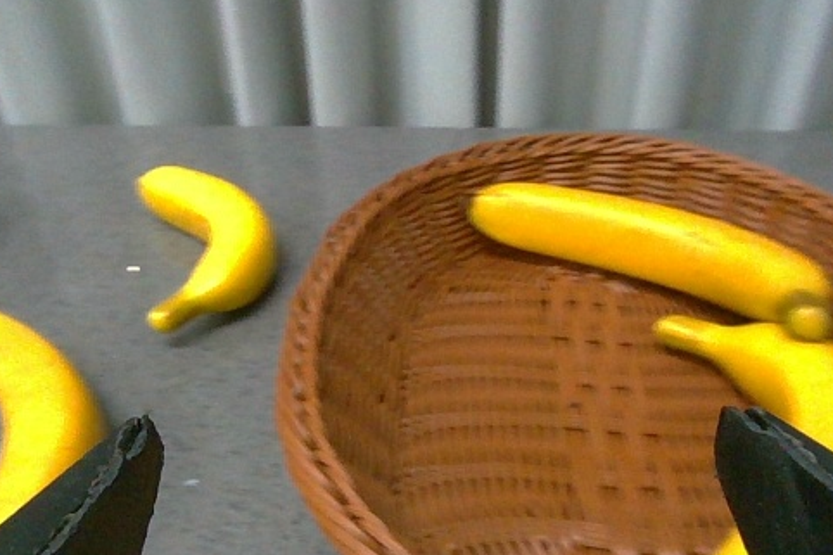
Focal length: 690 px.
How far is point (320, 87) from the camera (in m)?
0.631
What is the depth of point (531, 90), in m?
0.606
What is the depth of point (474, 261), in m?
0.393
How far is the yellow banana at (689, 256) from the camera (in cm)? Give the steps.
True span ~ 17.2 cm
Opposite edges: (483, 190), (830, 302)
Span in pixels = sqrt((830 - 483)**2 + (302 - 190)**2) = 365 px
Depth = focal length * true span / span in pixels = 690 * 17.2 / 365 = 32.5 cm
